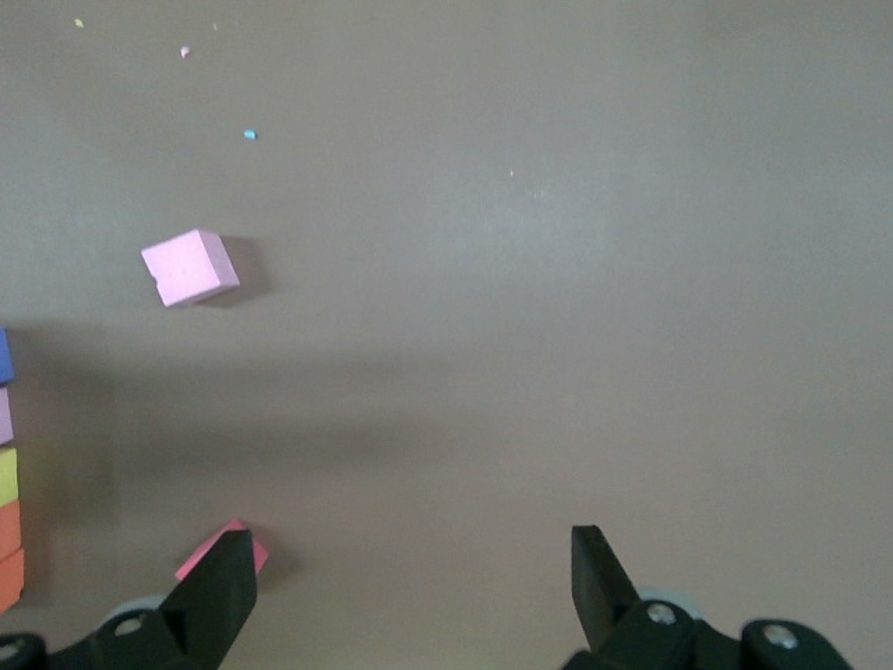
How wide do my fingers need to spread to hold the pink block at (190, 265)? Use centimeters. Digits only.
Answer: 7.4
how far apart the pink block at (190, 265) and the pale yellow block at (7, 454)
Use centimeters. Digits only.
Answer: 32.0
